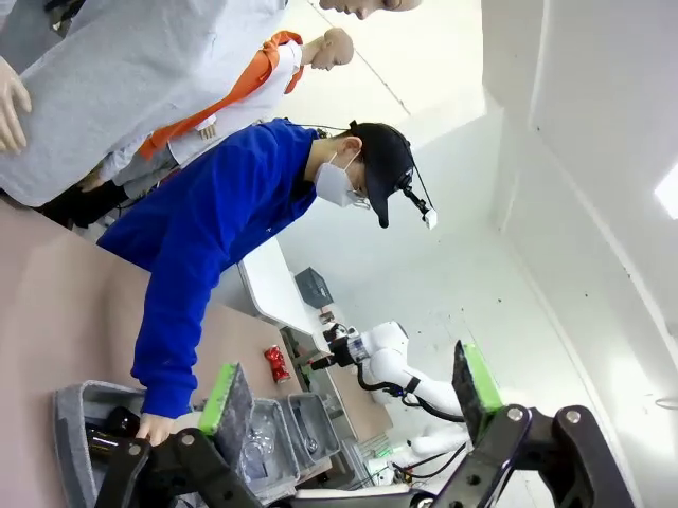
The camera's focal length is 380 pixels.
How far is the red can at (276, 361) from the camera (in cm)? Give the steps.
Physical size ≈ 12.3 cm
Opposite edges: (271, 348), (284, 381)
Size in the image = √((284 - 271)² + (381 - 348)²) = 35 px
Depth = focal length · physical size / size in the image = 380 · 12.3 / 35 = 133.5 cm
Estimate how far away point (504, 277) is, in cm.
363.6
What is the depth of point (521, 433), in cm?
8.1
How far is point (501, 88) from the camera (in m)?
2.162
